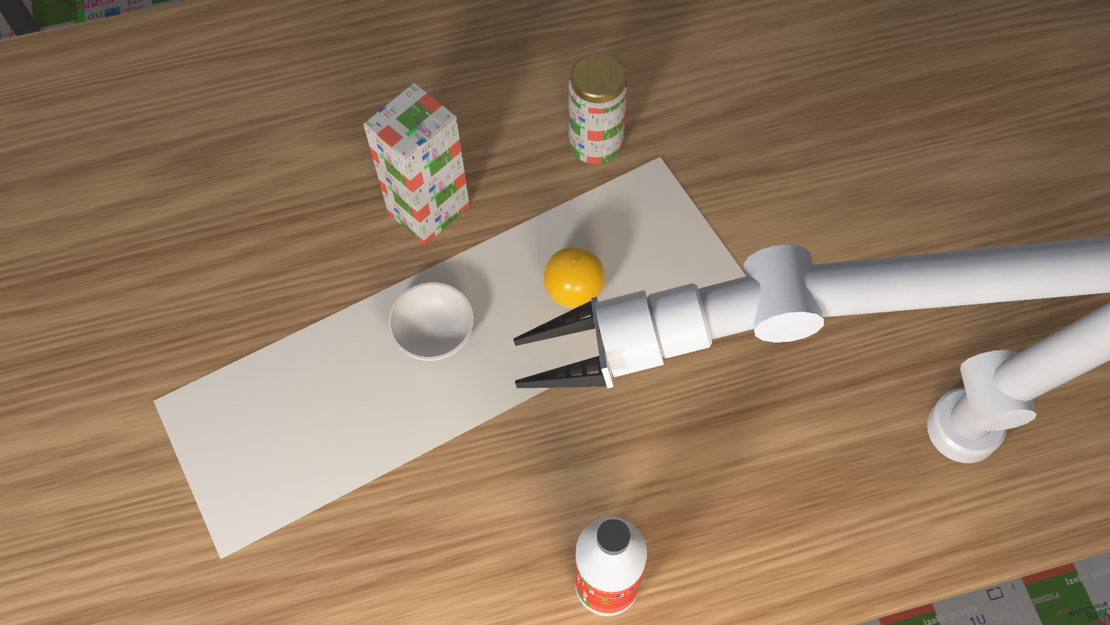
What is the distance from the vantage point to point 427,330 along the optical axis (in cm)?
130.2

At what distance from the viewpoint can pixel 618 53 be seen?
148.7 centimetres

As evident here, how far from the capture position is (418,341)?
1.296 metres

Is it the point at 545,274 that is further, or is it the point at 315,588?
the point at 545,274

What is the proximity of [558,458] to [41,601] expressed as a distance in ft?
1.855

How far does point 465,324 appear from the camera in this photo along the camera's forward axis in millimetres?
1296

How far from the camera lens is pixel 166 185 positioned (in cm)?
140.3

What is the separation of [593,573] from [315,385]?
42.2 cm

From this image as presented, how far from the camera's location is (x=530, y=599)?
1.168 m

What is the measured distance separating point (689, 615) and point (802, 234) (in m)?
0.485

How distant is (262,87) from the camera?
146.9 cm

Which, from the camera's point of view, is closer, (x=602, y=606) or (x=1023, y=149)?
(x=602, y=606)

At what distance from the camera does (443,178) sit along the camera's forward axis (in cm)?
128.4

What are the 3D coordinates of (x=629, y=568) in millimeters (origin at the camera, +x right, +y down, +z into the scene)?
(69, 237, 1032)

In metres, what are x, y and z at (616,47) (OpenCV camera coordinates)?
(0.082, -0.354, 1.492)

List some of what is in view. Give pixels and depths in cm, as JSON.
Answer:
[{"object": "bowl", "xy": [430, 321], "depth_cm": 130.7}, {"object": "bottle", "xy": [609, 565], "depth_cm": 102.4}]

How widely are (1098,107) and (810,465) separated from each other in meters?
0.639

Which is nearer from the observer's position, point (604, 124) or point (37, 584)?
point (37, 584)
